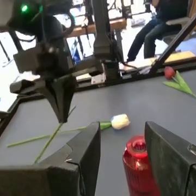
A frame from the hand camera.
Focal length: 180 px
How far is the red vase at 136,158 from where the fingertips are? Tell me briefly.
Around 12.8 centimeters to the red vase at 136,158.
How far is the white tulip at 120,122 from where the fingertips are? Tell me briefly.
Around 33.0 centimeters to the white tulip at 120,122.
